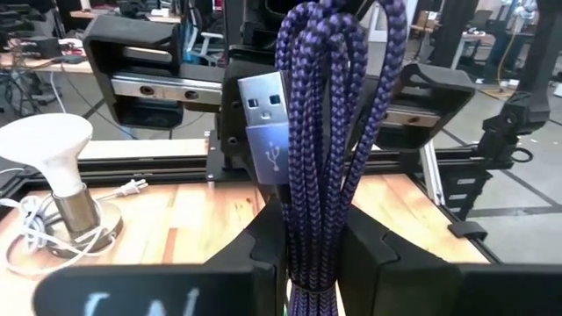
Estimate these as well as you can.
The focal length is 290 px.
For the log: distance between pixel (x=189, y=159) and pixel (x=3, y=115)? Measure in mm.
Around 2703 mm.

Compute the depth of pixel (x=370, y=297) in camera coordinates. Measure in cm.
Maybe 6.4 cm.

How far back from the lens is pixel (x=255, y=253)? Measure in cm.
Depth: 6.3 cm.

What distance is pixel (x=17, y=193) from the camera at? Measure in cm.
I'd estimate 45.6 cm.

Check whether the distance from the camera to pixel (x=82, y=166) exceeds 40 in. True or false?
false

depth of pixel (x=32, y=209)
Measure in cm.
It's 37.9 cm away.

